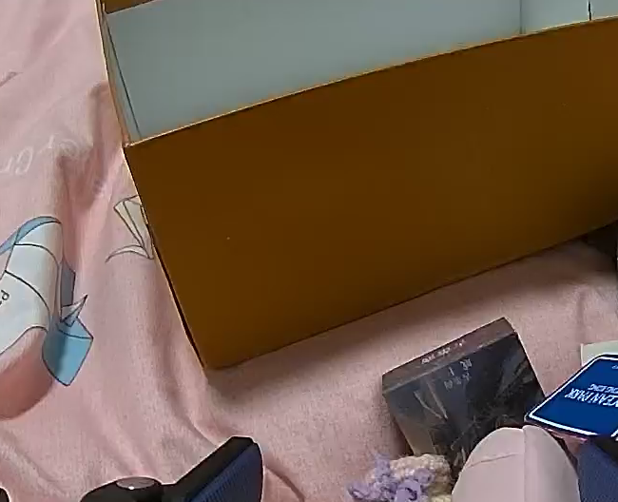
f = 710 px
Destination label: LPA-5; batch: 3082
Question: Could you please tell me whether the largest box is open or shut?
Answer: The largest box is open at the top.

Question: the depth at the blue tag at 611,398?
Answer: roughly 19.6 centimeters

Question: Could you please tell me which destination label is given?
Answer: The destination label is LPA-5.

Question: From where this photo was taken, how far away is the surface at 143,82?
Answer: roughly 43.7 centimeters

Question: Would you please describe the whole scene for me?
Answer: A large orange-brown box with a pale interior sits on a pink printed cloth. Near it are a small dark box, a blue card or tag with white lettering, a rounded pale pink item and something crocheted in purple and cream. Parts of a gripper show along the bottom edge.

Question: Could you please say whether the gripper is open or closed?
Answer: The gripper appears to be open, with its two fingers spread well apart.

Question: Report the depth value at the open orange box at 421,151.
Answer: roughly 27.6 centimeters

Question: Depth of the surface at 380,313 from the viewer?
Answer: roughly 32.5 centimeters

